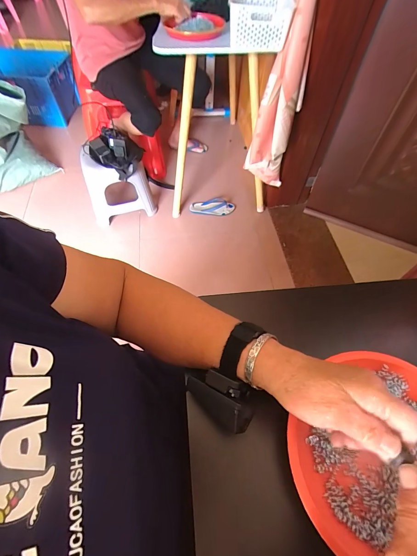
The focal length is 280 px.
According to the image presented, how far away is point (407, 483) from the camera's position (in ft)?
0.65

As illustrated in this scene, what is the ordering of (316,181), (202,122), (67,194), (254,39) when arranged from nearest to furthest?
(254,39)
(316,181)
(67,194)
(202,122)

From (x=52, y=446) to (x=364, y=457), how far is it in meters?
0.29

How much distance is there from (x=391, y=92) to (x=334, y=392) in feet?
4.54

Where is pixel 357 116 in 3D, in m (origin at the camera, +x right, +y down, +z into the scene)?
(0.626, -0.676, 1.161)

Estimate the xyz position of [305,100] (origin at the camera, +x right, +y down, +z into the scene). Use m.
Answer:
(0.367, -0.674, 1.053)

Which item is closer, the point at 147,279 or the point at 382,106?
the point at 147,279

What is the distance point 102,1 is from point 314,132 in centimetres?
87.2

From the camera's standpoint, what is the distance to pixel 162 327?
0.30m

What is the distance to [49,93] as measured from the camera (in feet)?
5.37

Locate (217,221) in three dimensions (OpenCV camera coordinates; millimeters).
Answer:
(50, -317, 1547)

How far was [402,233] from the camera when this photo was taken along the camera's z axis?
4.456 ft

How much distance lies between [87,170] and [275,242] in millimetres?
967

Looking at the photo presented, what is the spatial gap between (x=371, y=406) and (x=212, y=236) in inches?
53.13

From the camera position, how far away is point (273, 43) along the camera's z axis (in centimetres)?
92.0

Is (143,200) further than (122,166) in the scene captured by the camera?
Yes

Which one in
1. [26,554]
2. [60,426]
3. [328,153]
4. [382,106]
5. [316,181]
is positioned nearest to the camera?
[26,554]

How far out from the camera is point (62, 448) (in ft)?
0.58

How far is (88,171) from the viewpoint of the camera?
4.178 ft

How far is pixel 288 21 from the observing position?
0.87m

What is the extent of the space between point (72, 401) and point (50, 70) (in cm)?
219.0

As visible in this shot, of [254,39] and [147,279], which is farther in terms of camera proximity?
[254,39]

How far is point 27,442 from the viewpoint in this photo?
0.16m
